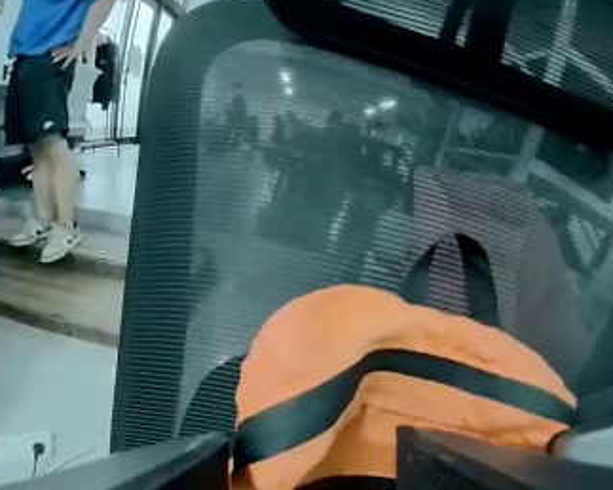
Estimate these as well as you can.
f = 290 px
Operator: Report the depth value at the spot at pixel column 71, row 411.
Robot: Around 28.0 inches
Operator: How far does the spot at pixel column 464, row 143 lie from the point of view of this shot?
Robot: Around 8.2 inches
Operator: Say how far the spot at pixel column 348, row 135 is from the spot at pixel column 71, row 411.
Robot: Around 45.5 inches
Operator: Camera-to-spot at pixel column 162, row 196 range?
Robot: Around 8.1 inches
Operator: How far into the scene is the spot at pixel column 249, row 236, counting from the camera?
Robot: Around 7.9 inches
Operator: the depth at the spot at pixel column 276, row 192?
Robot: Around 8.0 inches
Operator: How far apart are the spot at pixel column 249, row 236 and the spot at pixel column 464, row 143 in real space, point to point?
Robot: Around 7.0 inches
